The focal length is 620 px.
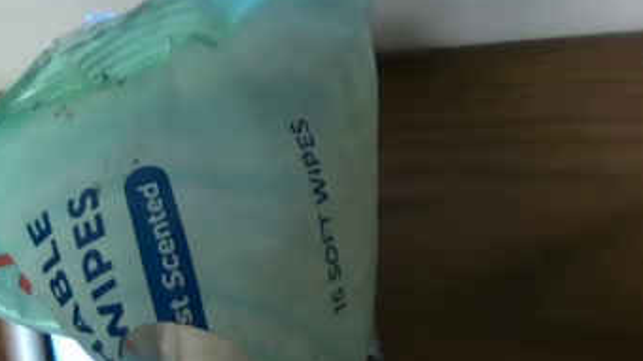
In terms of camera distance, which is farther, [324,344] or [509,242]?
[509,242]

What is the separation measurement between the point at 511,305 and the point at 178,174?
0.170 metres

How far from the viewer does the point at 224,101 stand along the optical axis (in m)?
0.079

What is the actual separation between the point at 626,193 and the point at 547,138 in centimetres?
3.4

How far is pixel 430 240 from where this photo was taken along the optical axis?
0.744 ft

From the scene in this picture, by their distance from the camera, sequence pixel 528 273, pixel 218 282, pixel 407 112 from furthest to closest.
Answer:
pixel 407 112, pixel 528 273, pixel 218 282

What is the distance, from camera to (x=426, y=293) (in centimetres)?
21.9

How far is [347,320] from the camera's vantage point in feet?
0.256

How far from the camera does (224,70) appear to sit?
0.081 meters

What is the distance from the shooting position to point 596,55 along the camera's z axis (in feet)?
0.837

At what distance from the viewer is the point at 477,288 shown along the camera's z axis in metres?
0.219

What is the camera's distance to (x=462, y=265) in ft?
0.730

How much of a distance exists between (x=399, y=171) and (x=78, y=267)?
178mm

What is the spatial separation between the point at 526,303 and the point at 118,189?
0.581ft

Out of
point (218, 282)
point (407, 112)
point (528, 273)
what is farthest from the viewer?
point (407, 112)

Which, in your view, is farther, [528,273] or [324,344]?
[528,273]

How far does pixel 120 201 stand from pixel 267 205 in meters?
0.018

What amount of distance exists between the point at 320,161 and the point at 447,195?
6.27 inches

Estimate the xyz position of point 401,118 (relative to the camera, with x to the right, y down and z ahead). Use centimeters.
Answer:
(3.1, -2.5, 24.8)

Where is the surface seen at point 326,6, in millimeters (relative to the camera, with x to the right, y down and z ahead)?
(1, -26, 92)

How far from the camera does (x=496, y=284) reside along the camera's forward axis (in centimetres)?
21.9

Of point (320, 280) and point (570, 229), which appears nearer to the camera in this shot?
point (320, 280)

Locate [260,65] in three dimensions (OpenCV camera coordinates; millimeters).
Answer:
(-8, -16, 83)
